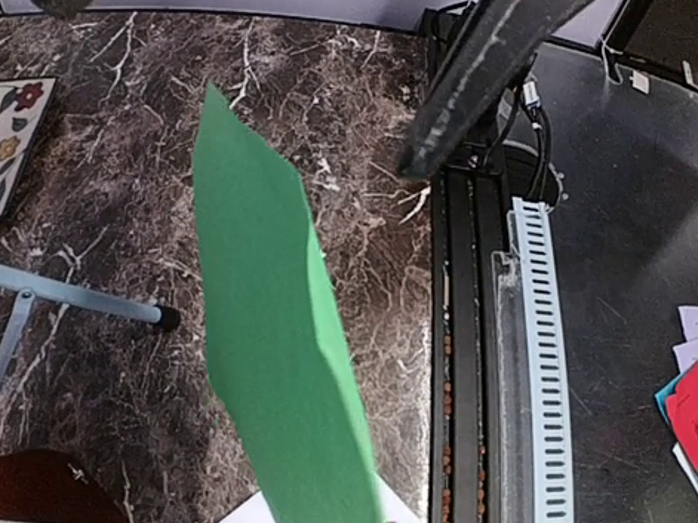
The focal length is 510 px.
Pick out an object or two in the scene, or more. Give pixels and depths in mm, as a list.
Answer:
- metal plate (624, 218): 524 mm

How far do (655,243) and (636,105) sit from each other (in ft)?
0.816

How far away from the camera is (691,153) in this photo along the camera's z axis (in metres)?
0.607

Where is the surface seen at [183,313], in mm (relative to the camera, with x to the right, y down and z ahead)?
(-142, 43, 417)

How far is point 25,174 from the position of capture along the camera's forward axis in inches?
18.47

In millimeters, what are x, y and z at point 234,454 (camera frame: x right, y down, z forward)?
(-89, 147, 366)

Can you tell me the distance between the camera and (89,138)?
0.500 m

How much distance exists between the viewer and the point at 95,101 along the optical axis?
527mm

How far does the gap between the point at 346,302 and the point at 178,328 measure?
145 mm

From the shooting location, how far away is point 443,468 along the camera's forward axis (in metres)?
0.379

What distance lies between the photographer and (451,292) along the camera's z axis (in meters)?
0.457

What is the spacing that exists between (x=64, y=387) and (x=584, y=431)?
0.450 metres

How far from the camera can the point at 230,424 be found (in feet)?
1.237

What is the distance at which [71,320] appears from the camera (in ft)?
1.316

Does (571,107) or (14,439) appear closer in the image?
(14,439)

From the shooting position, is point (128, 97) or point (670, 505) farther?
point (128, 97)

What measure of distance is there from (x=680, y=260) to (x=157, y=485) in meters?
0.585

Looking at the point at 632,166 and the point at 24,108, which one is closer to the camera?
the point at 24,108
